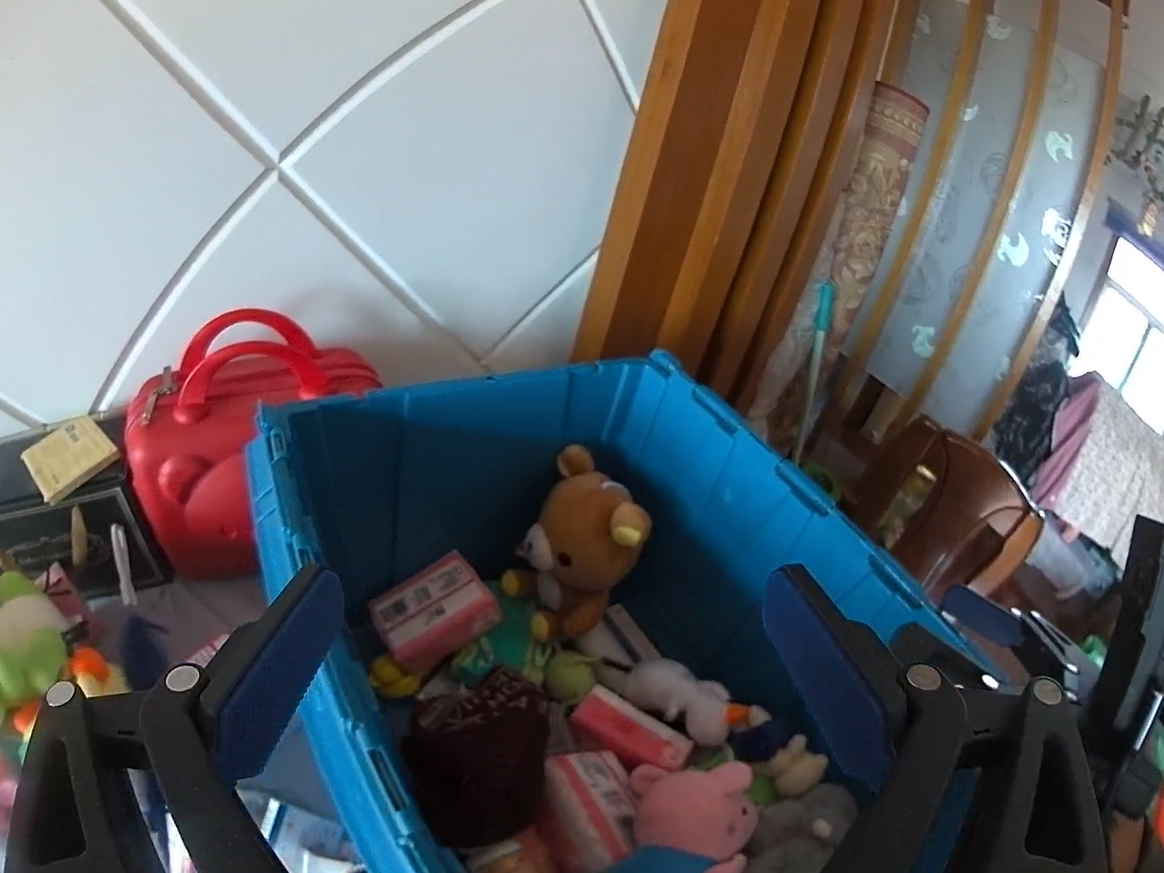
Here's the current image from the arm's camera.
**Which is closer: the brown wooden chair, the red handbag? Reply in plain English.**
The red handbag is the nearer one.

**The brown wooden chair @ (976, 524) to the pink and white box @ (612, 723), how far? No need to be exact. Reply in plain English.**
The distance is about 38 in.

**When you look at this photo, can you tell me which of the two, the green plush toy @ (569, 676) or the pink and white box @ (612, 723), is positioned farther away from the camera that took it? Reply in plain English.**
It's the green plush toy.

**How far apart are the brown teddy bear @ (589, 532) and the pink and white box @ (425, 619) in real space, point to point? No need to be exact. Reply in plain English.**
About 7 in apart.

